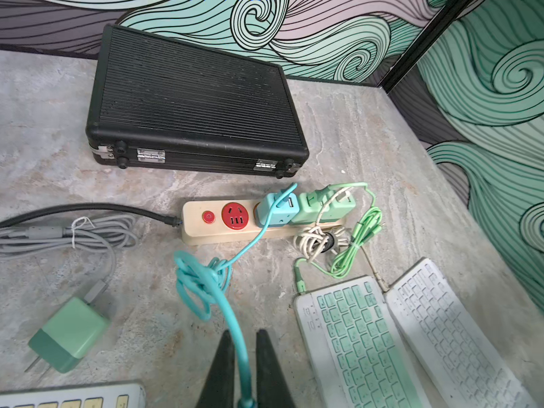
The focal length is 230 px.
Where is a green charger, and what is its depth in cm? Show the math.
Position in the image: (62, 342)
Endpoints: (44, 324), (82, 357)
Size in pixels = √((82 − 44)² + (357 − 324)²) = 50 px
True size ≈ 4.3 cm
Depth = focal length × true size ÷ size in pixels = 230 × 4.3 ÷ 50 = 19.8 cm
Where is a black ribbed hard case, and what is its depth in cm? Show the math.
Position in the image: (191, 106)
Endpoints: (92, 91), (301, 129)
Size in pixels = √((301 − 92)² + (129 − 91)²) = 212 px
True size ≈ 28.8 cm
Depth = focal length × true size ÷ size in pixels = 230 × 28.8 ÷ 212 = 31.2 cm
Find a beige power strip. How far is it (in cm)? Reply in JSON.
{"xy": [205, 228], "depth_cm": 28.1}
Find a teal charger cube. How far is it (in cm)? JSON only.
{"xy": [287, 210], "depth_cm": 26.5}
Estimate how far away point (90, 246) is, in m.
0.258
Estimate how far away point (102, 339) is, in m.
0.227
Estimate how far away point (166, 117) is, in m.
0.290
